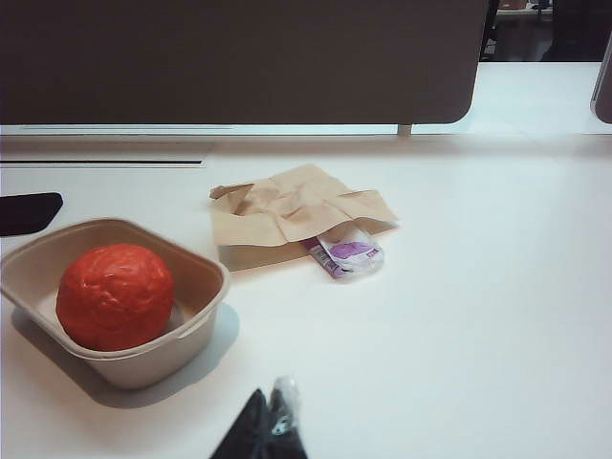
Range to the brown paper bag near (292, 212) in millimeters? 446
Range to the orange near (115, 295) in millimeters? 274
Range to the paper lunchbox near (196, 330) in millimeters? 273
Range to the spot at (107, 212) in millimeters? 504
Range to the spot at (449, 45) in millimeters? 650
Range to the spot at (195, 427) in millimeters? 259
